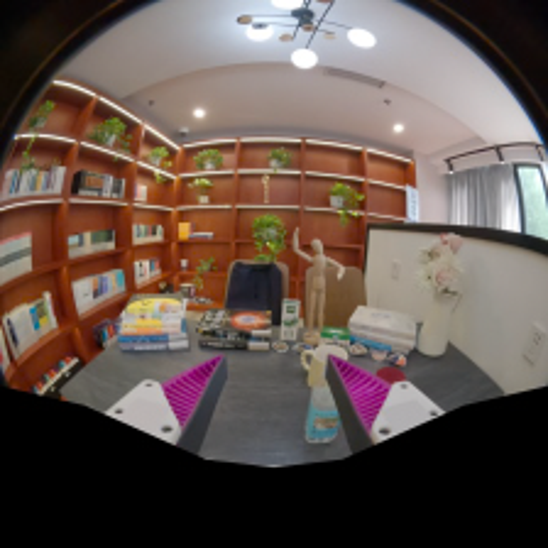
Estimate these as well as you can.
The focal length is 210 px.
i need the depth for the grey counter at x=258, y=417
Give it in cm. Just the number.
35.2
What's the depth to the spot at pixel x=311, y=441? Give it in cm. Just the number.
28.4
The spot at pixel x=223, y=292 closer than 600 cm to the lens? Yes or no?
yes
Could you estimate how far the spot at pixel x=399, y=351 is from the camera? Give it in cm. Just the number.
54.1
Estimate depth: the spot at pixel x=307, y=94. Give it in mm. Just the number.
1415
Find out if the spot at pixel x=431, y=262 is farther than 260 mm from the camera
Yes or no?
yes
